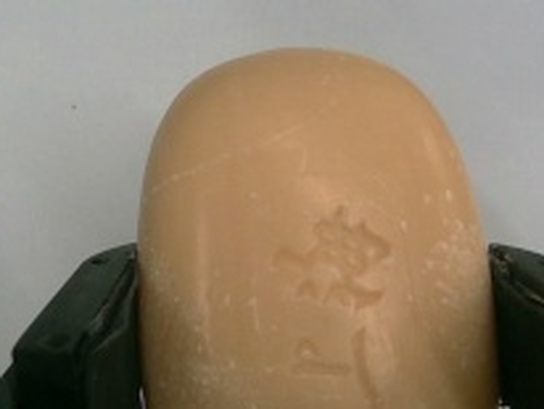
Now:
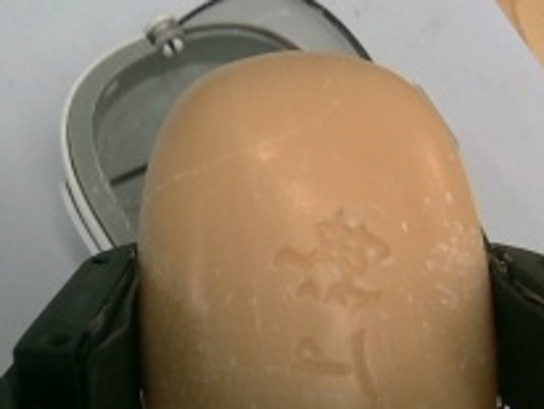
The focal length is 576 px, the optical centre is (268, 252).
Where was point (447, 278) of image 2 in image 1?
moved
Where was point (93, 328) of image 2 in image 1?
on the gripper
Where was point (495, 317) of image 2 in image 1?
on the gripper
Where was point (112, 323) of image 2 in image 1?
on the gripper
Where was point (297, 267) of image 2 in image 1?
moved
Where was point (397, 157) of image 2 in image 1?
moved
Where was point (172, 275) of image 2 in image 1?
moved
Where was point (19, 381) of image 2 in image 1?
on the gripper
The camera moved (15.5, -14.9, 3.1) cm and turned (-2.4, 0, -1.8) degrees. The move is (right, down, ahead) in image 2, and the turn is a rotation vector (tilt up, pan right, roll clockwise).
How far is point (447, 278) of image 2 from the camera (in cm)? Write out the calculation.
In image 1: it moved, so can't triangulate
Depth ≈ 8.2 cm
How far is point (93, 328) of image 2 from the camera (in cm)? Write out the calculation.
In image 1: it moves with the camera, so can't triangulate
Depth ≈ 7.3 cm
